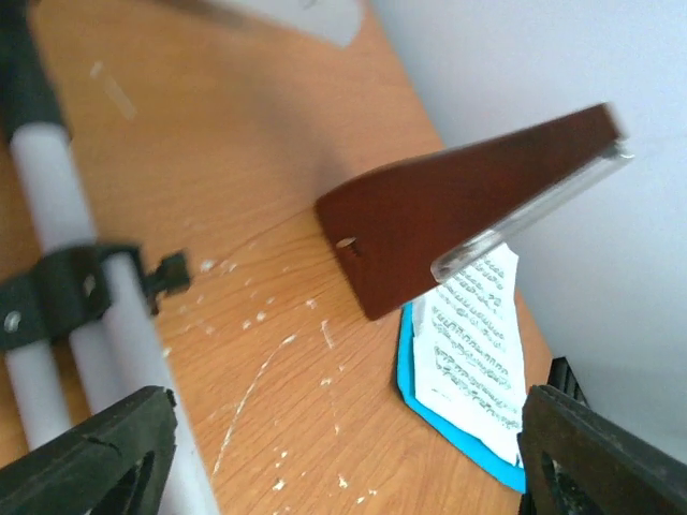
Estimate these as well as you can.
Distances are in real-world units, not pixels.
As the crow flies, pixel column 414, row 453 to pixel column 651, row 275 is 47.8 cm.
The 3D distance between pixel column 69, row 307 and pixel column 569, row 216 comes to 63.5 cm.
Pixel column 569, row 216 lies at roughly 60.8 cm from the camera.
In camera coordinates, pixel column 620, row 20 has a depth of 52.4 cm.
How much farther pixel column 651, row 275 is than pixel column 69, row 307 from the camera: 42.9 cm.
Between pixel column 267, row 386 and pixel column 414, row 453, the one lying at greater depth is pixel column 414, row 453.
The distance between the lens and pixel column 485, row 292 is 51.6 cm.
